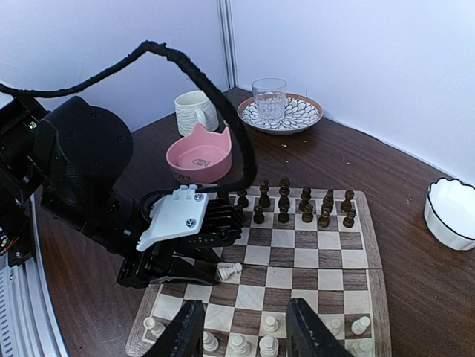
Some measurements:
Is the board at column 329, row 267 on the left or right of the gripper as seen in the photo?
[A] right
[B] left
[A]
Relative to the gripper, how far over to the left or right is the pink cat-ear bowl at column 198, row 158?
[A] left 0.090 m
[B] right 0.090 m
[A]
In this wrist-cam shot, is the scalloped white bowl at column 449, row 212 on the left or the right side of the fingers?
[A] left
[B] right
[B]
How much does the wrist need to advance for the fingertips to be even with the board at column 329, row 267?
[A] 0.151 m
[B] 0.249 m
[A]
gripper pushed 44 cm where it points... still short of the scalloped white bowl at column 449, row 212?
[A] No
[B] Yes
[A]
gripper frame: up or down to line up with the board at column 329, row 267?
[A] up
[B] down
[B]
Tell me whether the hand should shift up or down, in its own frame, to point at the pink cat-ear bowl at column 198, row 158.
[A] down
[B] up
[A]
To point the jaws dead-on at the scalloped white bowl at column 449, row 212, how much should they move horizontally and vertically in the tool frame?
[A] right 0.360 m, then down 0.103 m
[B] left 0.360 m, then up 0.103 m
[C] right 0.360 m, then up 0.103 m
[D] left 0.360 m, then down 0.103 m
[A]
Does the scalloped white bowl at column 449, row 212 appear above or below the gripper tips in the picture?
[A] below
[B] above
[B]
